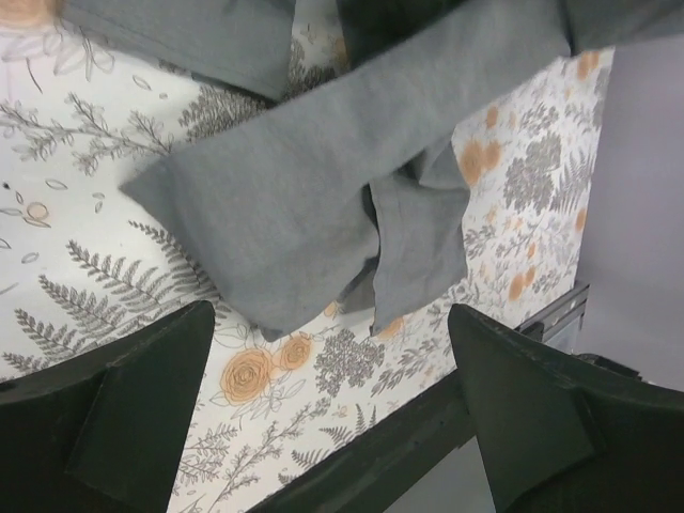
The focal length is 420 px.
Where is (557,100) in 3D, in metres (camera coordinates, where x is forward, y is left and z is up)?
(0.513, -0.277, 0.197)

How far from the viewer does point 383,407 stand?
1.331ft

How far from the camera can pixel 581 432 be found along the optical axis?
69 mm

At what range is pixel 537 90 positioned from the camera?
1.550ft

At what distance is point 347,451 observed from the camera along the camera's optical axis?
382 mm

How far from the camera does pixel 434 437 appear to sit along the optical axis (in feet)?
1.617

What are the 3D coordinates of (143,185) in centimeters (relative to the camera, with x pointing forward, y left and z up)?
(21.1, 9.6, 3.8)

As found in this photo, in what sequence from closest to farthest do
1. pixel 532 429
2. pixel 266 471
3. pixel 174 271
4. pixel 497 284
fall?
pixel 532 429 < pixel 174 271 < pixel 266 471 < pixel 497 284

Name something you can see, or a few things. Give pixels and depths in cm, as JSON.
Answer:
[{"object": "large mid-grey long sleeve shirt", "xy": [289, 203], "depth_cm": 22.7}]

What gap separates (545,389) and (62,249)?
0.671ft

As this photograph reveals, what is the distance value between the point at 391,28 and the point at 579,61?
37.1 centimetres

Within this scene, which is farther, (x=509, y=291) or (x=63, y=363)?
(x=509, y=291)

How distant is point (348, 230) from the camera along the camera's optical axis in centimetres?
28.5

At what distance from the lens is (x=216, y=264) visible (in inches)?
8.41

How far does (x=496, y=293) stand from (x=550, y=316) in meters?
0.215

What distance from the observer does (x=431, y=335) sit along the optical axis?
435mm

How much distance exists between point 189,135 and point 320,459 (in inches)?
11.06

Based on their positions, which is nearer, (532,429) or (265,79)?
(532,429)
